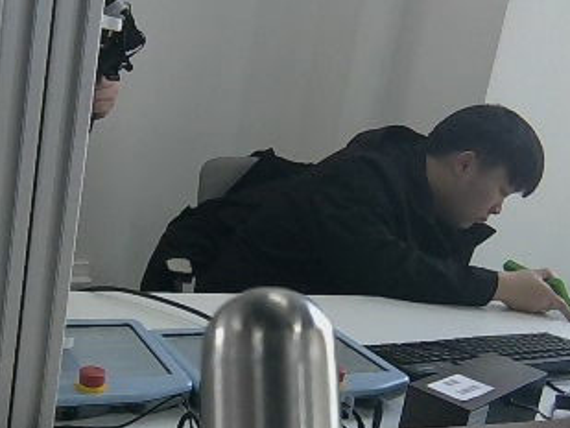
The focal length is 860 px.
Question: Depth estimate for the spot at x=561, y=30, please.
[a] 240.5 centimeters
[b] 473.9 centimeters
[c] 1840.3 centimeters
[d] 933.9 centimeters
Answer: [a] 240.5 centimeters

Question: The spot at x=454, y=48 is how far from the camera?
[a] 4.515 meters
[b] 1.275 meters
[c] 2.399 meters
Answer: [c] 2.399 meters

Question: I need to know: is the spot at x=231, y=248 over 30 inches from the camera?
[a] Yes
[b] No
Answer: [a] Yes

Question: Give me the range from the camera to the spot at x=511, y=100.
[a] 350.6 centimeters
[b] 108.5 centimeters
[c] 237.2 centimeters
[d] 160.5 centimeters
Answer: [c] 237.2 centimeters

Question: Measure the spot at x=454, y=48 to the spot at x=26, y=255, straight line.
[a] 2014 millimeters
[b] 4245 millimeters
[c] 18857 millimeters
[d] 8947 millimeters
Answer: [a] 2014 millimeters

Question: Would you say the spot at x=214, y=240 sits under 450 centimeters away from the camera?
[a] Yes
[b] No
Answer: [a] Yes

